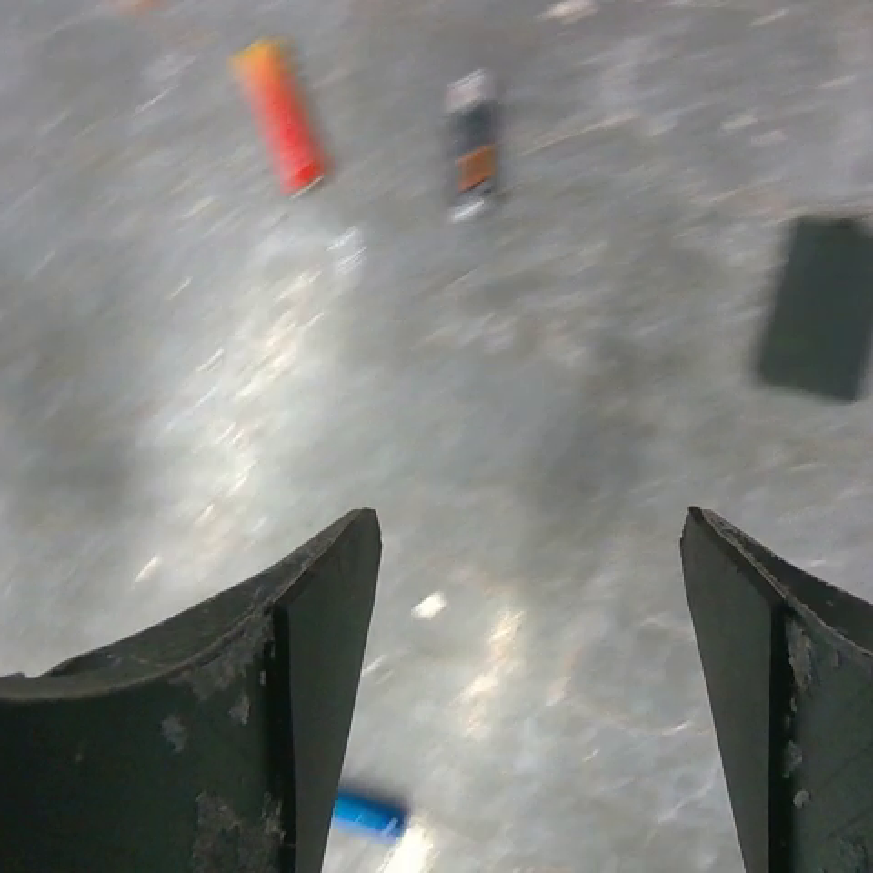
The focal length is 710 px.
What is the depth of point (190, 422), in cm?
23.9
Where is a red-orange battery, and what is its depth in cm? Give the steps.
Position in the image: (260, 64)
Opposite edges: (252, 43), (310, 185)
Size in pixels = √((310 - 252)² + (185 - 43)²) = 153 px
Real size ≈ 4.5 cm
Depth = focal length × real size / size in pixels = 710 × 4.5 / 153 = 20.9 cm
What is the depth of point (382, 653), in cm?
25.4
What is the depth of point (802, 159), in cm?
23.2
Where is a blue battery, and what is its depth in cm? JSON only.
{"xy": [362, 813], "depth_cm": 25.7}
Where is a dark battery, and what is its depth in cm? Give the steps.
Position in the image: (471, 100)
Opposite edges: (471, 73), (471, 215)
Size in pixels = 215 - 73 = 142 px
Real size ≈ 4.4 cm
Depth = focal length × real size / size in pixels = 710 × 4.4 / 142 = 22.0 cm
